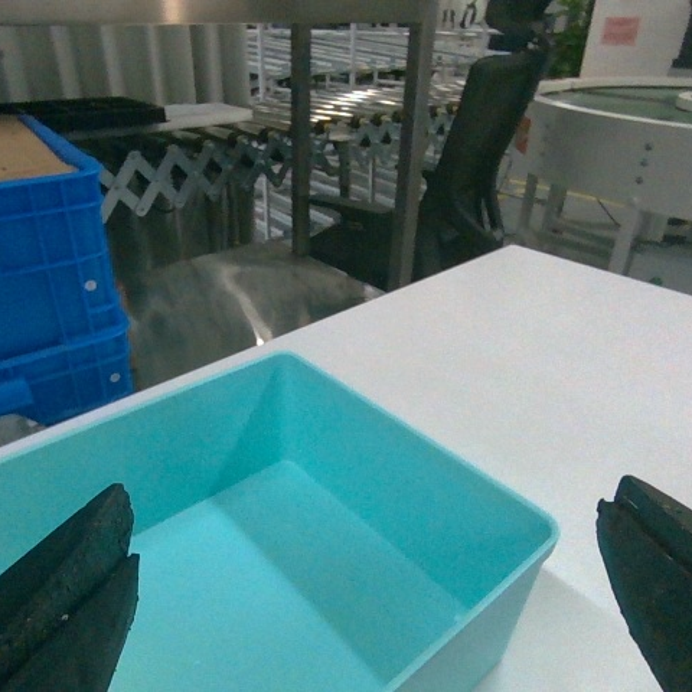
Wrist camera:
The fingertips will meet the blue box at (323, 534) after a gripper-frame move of 0.3 in to the left, 9.7 in down and 8.6 in forward.
